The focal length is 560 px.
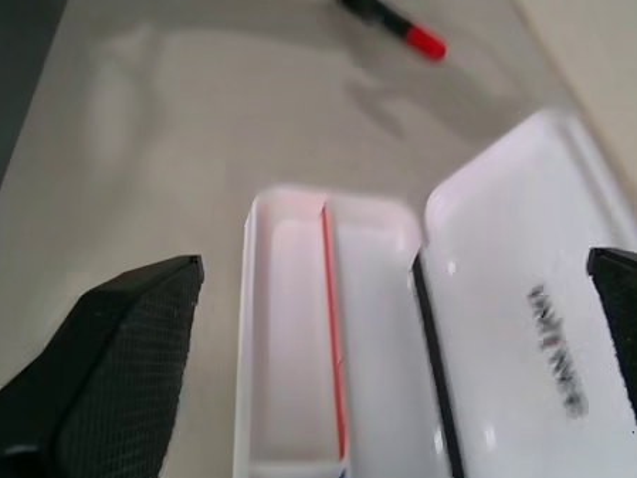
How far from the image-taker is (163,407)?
83 mm

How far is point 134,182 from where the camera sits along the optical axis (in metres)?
0.29

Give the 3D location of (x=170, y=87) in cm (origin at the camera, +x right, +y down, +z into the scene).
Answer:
(-8.9, -9.2, 34.2)

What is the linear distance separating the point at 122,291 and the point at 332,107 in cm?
30.4

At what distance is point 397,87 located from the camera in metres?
0.39

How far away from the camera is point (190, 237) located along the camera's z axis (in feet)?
0.91

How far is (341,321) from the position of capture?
0.852 ft

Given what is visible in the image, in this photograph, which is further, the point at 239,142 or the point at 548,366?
the point at 239,142

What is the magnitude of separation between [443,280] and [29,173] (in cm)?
21.2

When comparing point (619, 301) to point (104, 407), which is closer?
point (104, 407)

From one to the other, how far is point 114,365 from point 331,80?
33.7 cm

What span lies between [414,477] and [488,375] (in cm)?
5.5

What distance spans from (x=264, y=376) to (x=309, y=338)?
2.8 centimetres

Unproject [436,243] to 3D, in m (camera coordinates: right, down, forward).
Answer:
(0.063, 0.002, 0.299)

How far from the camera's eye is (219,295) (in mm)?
262

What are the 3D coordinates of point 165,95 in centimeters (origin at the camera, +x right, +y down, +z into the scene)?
(-9.1, -8.6, 33.7)

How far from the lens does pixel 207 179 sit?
11.93 inches

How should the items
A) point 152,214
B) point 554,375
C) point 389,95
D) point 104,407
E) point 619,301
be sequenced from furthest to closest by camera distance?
1. point 389,95
2. point 152,214
3. point 554,375
4. point 619,301
5. point 104,407

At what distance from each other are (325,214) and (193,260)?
0.629 ft

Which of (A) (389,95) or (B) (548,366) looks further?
(A) (389,95)

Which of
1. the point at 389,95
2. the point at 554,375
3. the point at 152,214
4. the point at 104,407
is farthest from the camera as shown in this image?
the point at 389,95

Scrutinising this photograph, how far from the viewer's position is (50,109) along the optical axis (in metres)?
0.31

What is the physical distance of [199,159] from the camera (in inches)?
12.25
